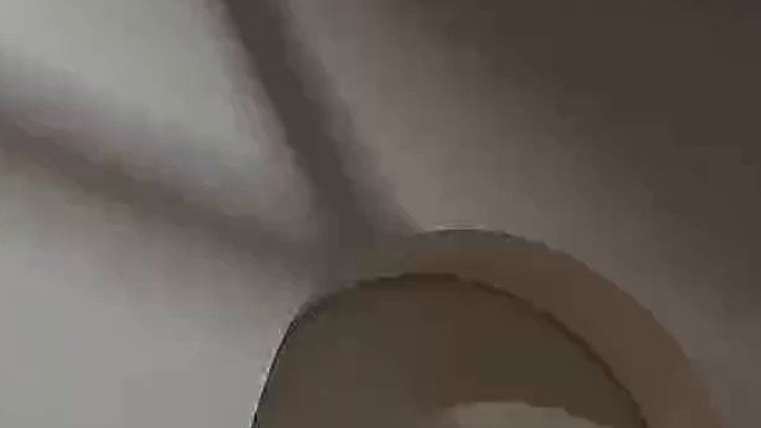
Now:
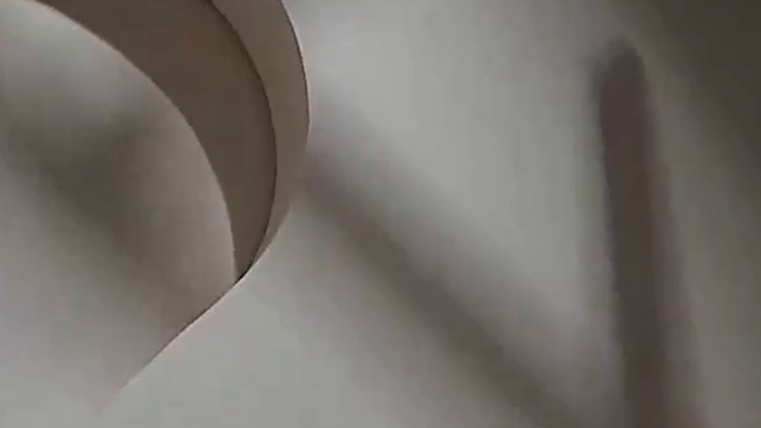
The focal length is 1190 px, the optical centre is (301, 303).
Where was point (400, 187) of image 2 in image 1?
[52, 95]
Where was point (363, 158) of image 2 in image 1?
[7, 80]
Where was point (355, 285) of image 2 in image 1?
[44, 196]
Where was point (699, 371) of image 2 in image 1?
[375, 158]
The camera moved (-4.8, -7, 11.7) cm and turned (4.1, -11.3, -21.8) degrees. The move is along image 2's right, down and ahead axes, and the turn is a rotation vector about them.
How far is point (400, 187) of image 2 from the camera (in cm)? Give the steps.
Same point in image 1: (52, 95)
Lens distortion: small
Corrected for the turn = (52, 95) rotated by (-4.1, 11.3, 21.8) degrees = (362, 151)
Parallax in x = 362 - 400 = -38 px
Pixels from centre = 362 - 301 = 61 px
Depth = (focal length · move right - pixels from centre · move ahead) / parallax = (1190 · (-4.8) - 61 · 11.7) / (-38) = (-5712 - 713.7) / (-38) = -6425.7 / (-38) = 169.1 cm
